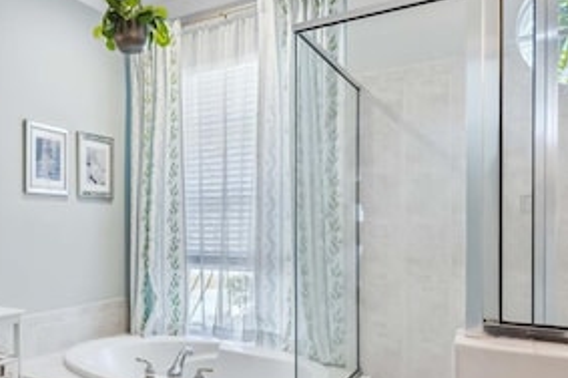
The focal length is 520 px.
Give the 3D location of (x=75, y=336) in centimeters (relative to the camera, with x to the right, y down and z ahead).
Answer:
(-138, 97, 313)

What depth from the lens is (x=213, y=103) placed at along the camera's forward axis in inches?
136

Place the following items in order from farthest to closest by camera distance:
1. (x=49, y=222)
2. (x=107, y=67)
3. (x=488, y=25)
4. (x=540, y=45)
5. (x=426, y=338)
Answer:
(x=107, y=67) > (x=49, y=222) > (x=426, y=338) > (x=540, y=45) > (x=488, y=25)

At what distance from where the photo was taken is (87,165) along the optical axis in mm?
3340

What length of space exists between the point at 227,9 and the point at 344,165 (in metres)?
1.49

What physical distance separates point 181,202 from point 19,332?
144 centimetres

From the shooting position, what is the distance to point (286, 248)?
321cm

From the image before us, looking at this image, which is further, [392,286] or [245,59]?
[245,59]

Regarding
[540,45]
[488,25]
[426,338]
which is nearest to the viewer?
[488,25]

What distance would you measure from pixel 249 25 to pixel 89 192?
1.52 m

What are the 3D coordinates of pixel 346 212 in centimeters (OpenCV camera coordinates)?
(27, 12, 268)

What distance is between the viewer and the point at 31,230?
2864mm

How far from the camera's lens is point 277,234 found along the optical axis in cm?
322

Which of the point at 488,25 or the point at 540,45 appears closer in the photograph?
the point at 488,25

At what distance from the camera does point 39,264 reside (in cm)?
291

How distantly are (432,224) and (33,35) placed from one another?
8.09 ft

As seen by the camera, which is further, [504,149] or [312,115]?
[312,115]

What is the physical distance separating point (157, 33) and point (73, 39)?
44.0 inches

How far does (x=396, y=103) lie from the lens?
2740mm

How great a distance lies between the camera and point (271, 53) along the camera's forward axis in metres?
3.30

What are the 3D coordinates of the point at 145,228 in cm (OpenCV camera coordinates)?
(-100, 28, 356)

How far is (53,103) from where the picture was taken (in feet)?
10.1

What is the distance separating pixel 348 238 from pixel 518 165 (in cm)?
125
